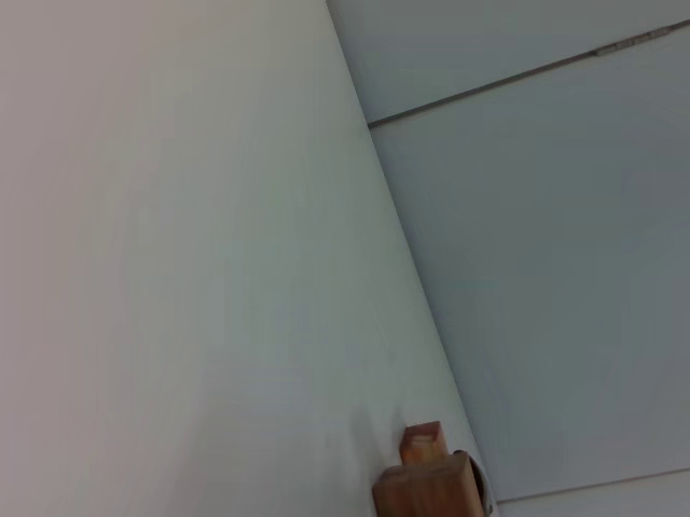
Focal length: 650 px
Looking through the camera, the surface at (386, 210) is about 0.448 metres away.
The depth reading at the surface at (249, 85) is 0.202 metres.
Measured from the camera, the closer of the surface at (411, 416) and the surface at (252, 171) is the surface at (252, 171).
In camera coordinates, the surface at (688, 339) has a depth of 0.528 metres.
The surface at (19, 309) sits 0.079 metres from the camera.
